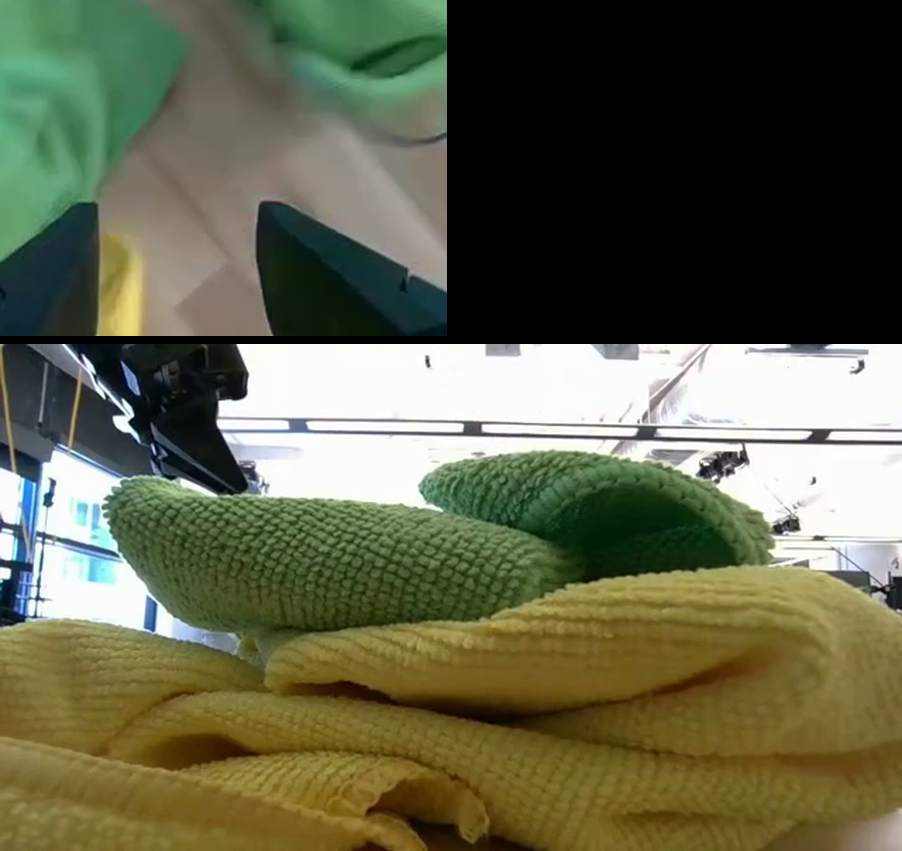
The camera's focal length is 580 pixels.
> Camera distance of the spot at column 417, row 334?
(A) 6.6 centimeters
(B) 3.3 centimeters
A
> Camera distance of the spot at column 4, row 1?
(A) 27.2 centimeters
(B) 39.1 centimeters
(C) 13.2 centimeters
(D) 19.0 centimeters
A
> Estimate the distance that separates the spot at column 4, row 1 and the spot at column 352, row 161.
(A) 19.9 centimeters
(B) 12.4 centimeters
A
> Please give distance of the spot at column 22, row 142 from the spot at column 49, row 200.
(A) 3.0 centimeters
(B) 5.0 centimeters
A
> Range to the spot at column 22, row 142?
(A) 25.5 centimeters
(B) 11.8 centimeters
A
> Is the spot at column 304, row 331 set back farther from the camera than the spot at column 157, row 105?
(A) Yes
(B) No
B
> From this vantage point, how far off is the spot at column 352, row 161?
(A) 32.4 centimeters
(B) 55.2 centimeters
A
